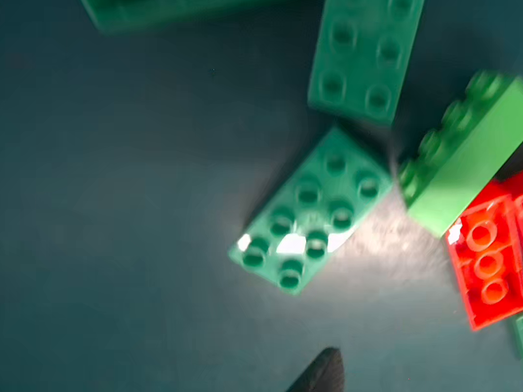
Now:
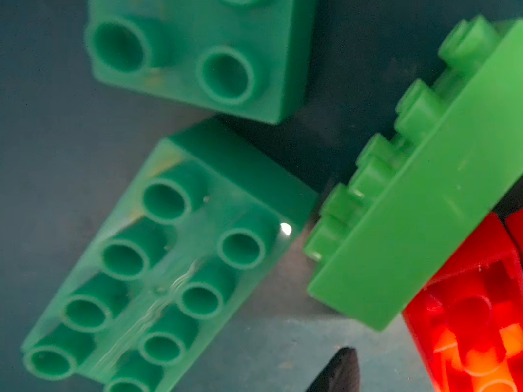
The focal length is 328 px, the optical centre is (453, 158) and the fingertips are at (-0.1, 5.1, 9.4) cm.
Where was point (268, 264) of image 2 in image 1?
[375, 203]
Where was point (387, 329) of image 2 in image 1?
[433, 248]
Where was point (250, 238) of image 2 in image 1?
[372, 186]
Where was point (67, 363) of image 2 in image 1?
[262, 259]
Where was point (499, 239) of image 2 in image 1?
[497, 192]
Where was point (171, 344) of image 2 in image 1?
[319, 248]
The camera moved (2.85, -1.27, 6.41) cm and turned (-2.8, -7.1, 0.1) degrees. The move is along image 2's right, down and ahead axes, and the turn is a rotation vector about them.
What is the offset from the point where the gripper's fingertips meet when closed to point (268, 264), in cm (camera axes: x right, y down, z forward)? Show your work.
In image 1: (375, 203)
Lens distortion: small
Without the rotation = (375, 203) rotated by (2.8, 7.1, -0.1) degrees = (417, 186)
Shift in x = 417 - 268 = 149 px
Pixels from centre = 417 - 453 = -36 px
Depth = (focal length × move right - pixels from centre × move ahead) / shift = (328 × 2.85 - (-36) × 6.41) / 149 = (934.8 - (-230.76)) / 149 = 1165.56 / 149 = 7.8 cm
Right of the camera = (x - centre x) × depth / focal length = (268 - 453) × 7.8 / 328 = -4.4 cm
Down from the camera = (y - centre y) × depth / focal length = (264 - 158) × 7.8 / 328 = 2.5 cm
Offset = (right, down, depth) - fingertips = (-4.4, 2.5, 7.8) - (-0.1, 5.1, 9.4) = (-4.3, -2.6, -1.6) cm
Between the fingers? no
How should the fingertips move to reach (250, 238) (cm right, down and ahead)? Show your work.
In image 1: (372, 186)
Lens distortion: small
Without the rotation = (372, 186) rotated by (2.8, 7.1, -0.1) degrees = (414, 170)
Shift in x = 414 - 250 = 164 px
Pixels from centre = 414 - 453 = -39 px
Depth = (focal length × move right - pixels from centre × move ahead) / shift = (328 × 2.85 - (-39) × 6.41) / 164 = (934.8 - (-249.99)) / 164 = 1184.79 / 164 = 7.2 cm
Right of the camera ≈ -4.5 cm
Down from the camera ≈ 1.6 cm
Offset = (right, down, depth) - fingertips = (-4.5, 1.6, 7.2) - (-0.1, 5.1, 9.4) = (-4.4, -3.5, -2.2) cm
Between the fingers? no
